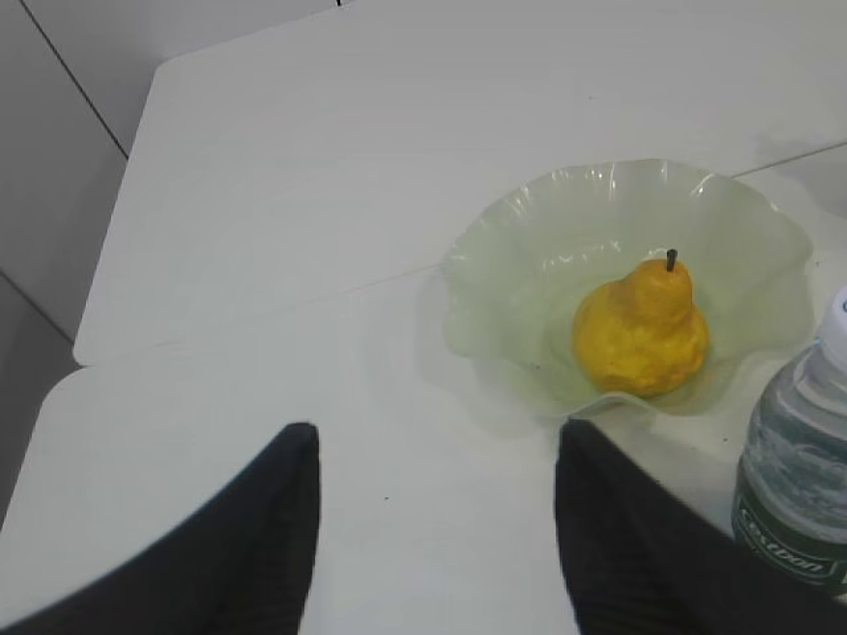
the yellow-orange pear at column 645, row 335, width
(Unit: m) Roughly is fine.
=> Edge to edge, the yellow-orange pear at column 645, row 335 spans 0.07 m.
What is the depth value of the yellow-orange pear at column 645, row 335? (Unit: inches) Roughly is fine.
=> The yellow-orange pear at column 645, row 335 has a depth from the camera of 14 in.
